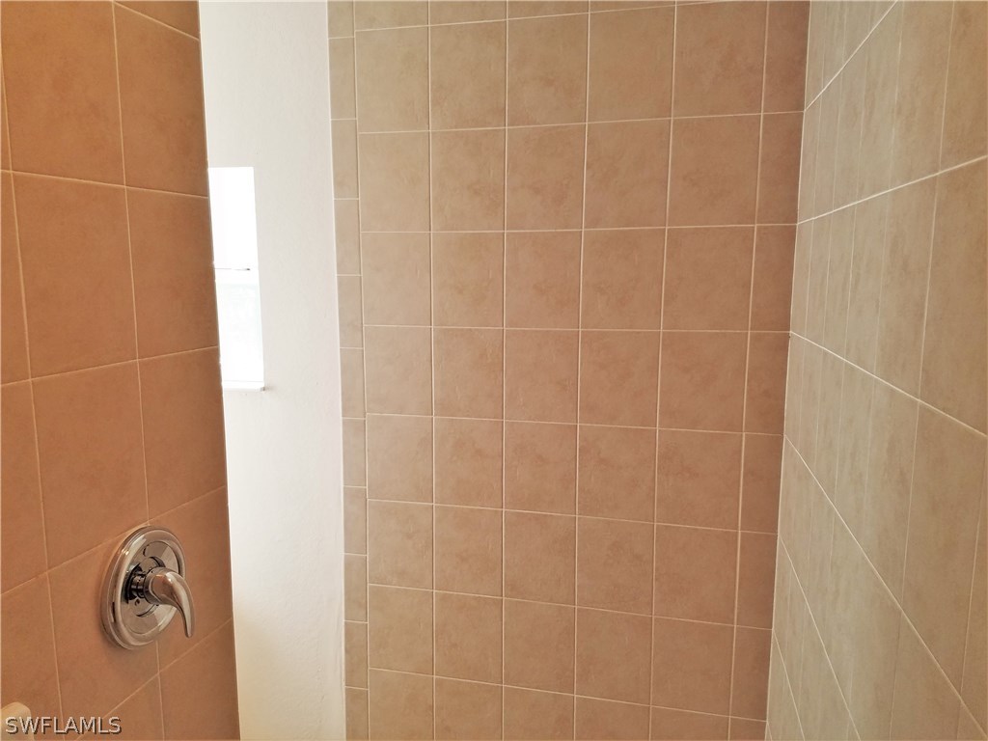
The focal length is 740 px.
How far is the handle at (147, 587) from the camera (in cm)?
112.9
